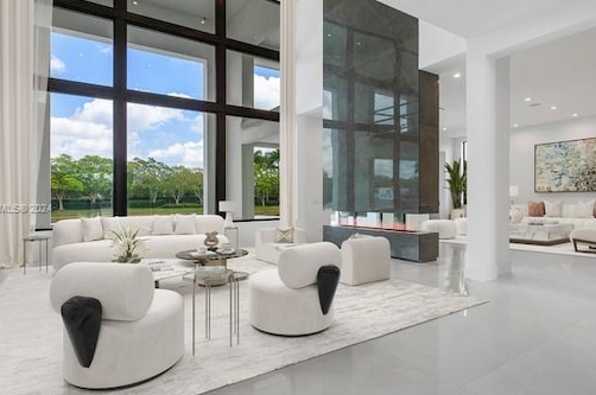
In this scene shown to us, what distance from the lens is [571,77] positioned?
7648 millimetres

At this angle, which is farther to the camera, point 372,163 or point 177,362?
point 372,163

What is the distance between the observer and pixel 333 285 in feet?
9.88

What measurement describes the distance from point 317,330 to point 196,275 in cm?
107

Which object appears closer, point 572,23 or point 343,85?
point 572,23

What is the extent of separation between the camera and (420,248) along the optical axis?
21.3 feet

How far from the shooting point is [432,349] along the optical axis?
2776 mm

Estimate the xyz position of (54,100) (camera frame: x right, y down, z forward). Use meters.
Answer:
(-4.42, -1.76, 6.64)

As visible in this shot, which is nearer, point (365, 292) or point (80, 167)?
point (365, 292)

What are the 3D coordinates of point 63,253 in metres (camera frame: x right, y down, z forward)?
(-3.23, 0.77, 5.00)

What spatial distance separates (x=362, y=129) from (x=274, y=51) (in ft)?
11.3

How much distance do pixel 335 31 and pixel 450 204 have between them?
9099 mm

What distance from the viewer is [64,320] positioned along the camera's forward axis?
1.94m

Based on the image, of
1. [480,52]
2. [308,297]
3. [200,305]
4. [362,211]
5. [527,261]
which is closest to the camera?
[308,297]

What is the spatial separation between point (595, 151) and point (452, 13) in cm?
898

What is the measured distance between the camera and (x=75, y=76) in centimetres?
680

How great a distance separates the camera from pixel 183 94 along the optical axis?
8.07m

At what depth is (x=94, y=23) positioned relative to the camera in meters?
7.06

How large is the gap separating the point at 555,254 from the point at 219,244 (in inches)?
248

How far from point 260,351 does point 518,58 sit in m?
6.64

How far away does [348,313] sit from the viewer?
358 cm

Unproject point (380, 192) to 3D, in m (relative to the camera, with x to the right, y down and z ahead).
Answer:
(1.56, -0.08, 7.28)

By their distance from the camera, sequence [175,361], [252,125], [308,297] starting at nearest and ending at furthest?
[175,361], [308,297], [252,125]
